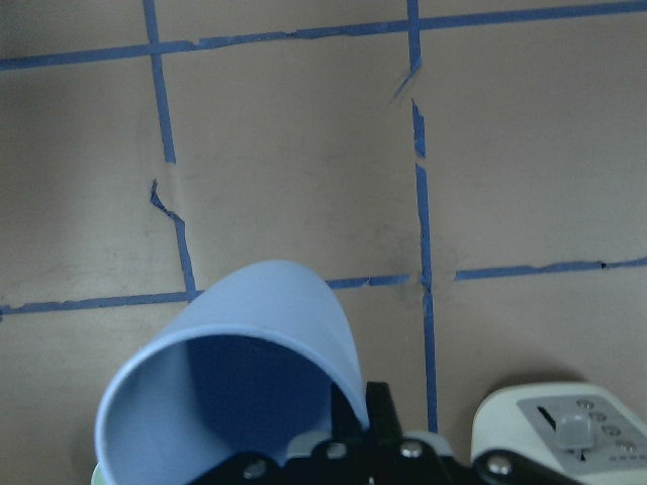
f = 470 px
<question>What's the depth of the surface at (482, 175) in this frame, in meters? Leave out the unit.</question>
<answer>0.441</answer>
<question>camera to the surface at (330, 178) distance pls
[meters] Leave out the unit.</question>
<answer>0.444</answer>
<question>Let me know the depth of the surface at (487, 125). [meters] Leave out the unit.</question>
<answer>0.432</answer>
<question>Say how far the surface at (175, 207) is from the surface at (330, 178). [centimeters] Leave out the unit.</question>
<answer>15.3</answer>
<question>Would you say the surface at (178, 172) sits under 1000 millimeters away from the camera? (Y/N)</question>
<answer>Y</answer>
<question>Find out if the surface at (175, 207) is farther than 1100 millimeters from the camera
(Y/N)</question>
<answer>N</answer>
